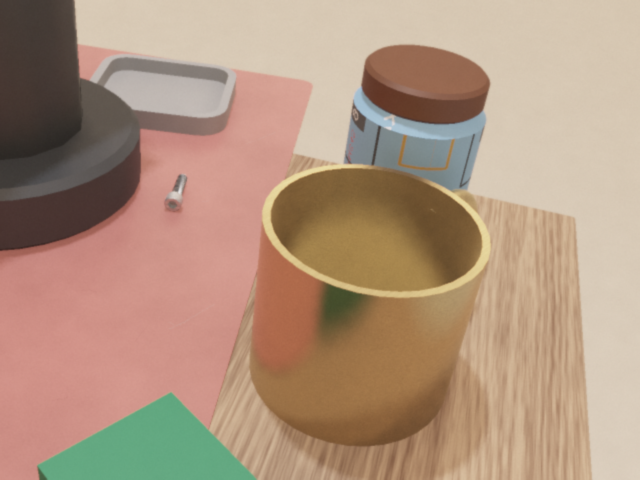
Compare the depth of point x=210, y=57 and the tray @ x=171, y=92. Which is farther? point x=210, y=57
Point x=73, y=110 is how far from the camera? 386 mm
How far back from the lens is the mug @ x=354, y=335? 264 mm
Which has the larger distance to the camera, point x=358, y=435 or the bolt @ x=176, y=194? the bolt @ x=176, y=194
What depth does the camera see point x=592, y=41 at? 3459 mm
